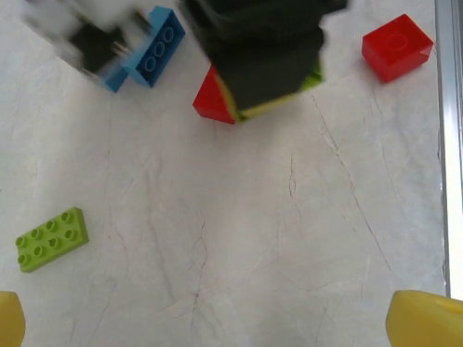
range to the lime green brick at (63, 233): 30.1 cm
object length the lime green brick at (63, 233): 6.6 cm
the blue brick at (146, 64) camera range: 32.4 cm
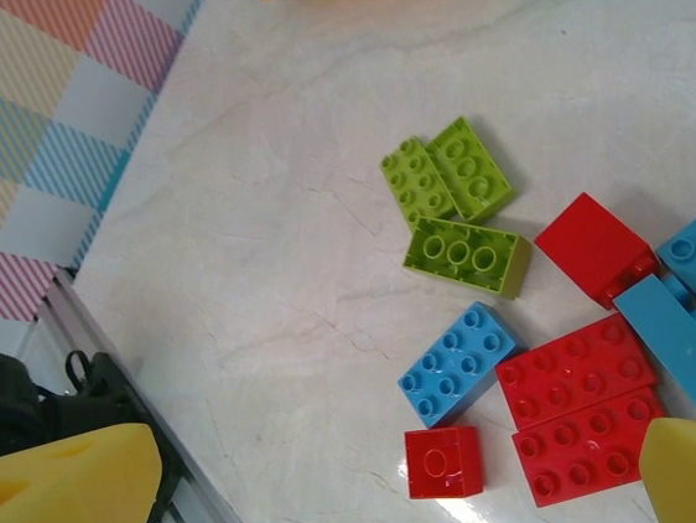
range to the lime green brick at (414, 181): 30.6 cm
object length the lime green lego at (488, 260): 6.7 cm
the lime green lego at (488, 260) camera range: 25.9 cm
